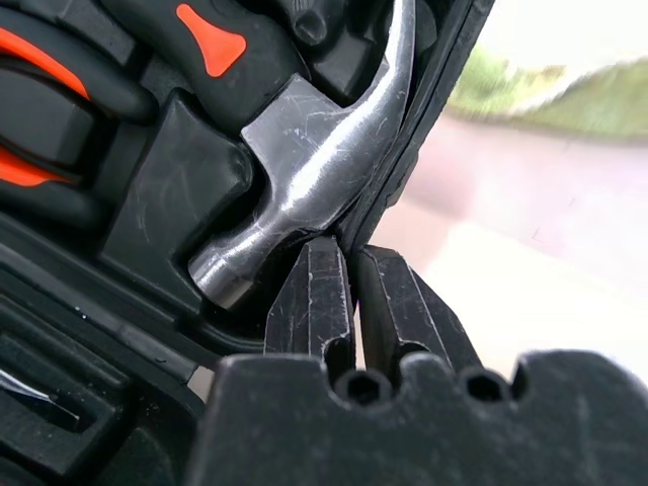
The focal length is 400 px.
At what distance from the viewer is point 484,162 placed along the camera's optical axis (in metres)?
0.200

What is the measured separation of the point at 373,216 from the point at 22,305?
0.088m

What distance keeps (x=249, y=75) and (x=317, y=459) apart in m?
0.079

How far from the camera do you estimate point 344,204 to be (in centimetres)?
9.6

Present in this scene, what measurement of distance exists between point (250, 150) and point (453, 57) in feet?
0.164

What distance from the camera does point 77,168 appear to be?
107 mm

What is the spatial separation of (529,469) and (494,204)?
16.9 cm

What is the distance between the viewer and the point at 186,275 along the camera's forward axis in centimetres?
9.9

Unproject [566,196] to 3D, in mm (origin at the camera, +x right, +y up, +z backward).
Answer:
(122, 22, -195)

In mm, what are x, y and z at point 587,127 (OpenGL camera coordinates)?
(146, 63, -215)

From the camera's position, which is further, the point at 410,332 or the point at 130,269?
the point at 130,269

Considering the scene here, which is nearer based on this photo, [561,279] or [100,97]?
[100,97]

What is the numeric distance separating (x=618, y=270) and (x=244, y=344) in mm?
167

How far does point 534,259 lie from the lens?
0.170m

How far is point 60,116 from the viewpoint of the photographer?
0.382 feet

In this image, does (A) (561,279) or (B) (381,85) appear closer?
(B) (381,85)

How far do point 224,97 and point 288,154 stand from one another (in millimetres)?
19

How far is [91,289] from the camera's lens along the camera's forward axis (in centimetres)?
9.7

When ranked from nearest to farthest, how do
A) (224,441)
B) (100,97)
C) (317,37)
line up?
1. (224,441)
2. (317,37)
3. (100,97)

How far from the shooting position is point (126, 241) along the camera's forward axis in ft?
0.318

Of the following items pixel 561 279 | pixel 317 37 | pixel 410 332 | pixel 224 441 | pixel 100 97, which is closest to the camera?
pixel 224 441

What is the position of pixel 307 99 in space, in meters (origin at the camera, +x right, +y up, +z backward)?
(-0.003, 0.032, -0.090)

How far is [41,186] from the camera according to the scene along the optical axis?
111 mm
